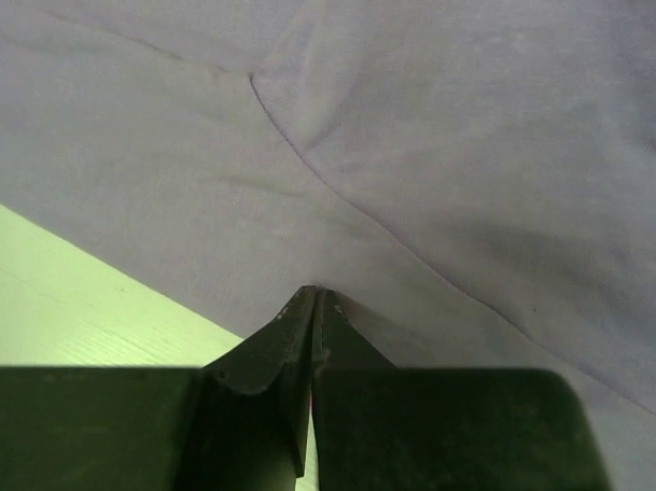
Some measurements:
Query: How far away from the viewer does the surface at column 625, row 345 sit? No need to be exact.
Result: 12 cm
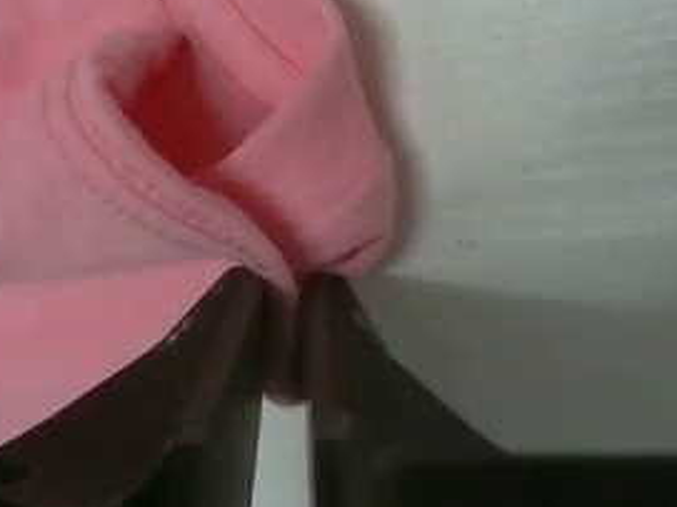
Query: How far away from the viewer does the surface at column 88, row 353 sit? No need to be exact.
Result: 18 cm
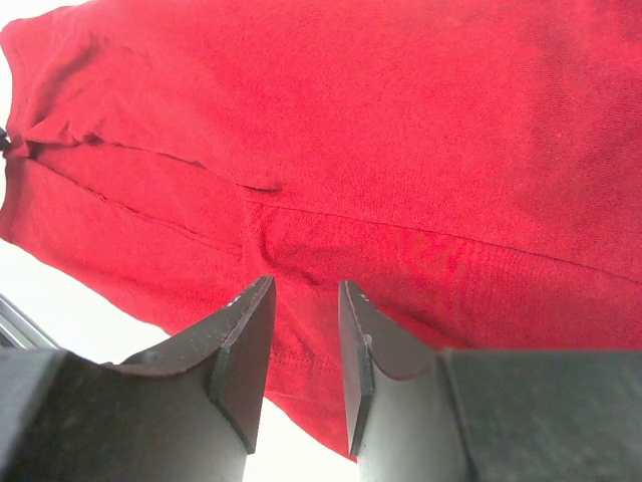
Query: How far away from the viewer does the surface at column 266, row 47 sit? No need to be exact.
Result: 23 cm
